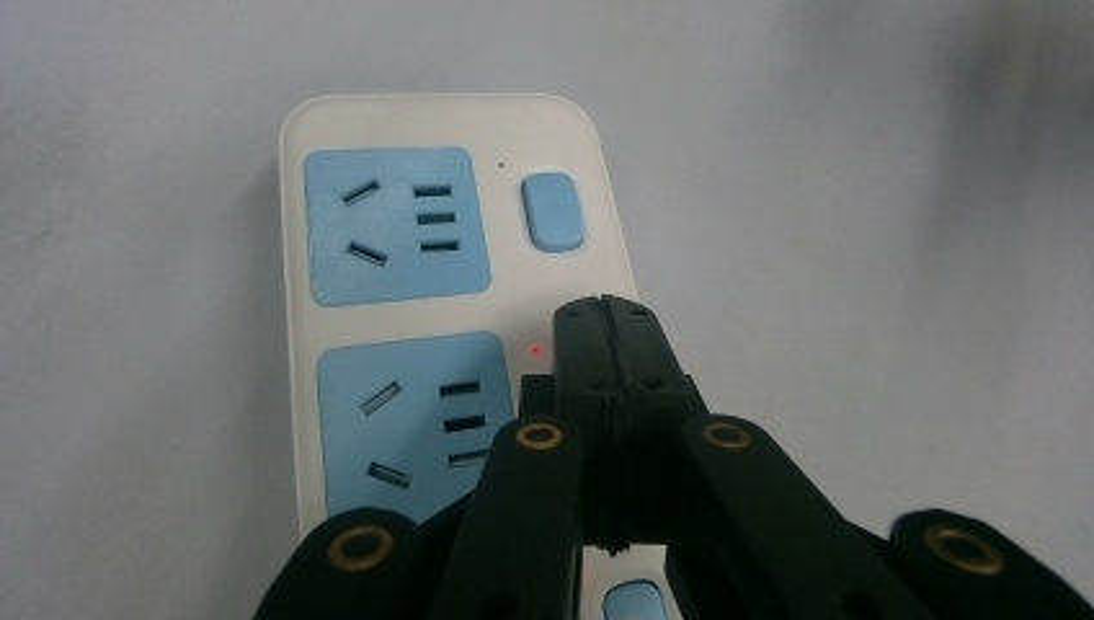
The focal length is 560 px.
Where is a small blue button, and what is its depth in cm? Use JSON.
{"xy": [553, 205], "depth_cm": 12.2}
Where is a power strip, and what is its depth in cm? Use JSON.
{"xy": [452, 233], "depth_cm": 11.6}
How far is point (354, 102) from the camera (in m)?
0.12
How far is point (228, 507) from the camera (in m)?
0.12
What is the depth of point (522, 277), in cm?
11.7
